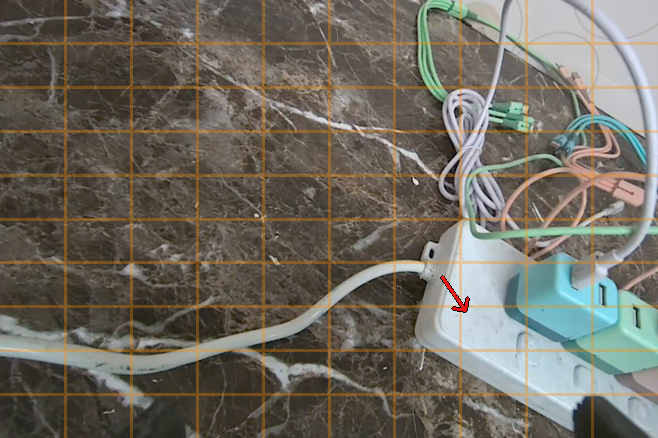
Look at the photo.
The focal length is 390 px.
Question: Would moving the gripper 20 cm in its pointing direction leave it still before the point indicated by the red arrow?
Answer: no

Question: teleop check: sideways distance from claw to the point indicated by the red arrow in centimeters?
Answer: 5.3 right

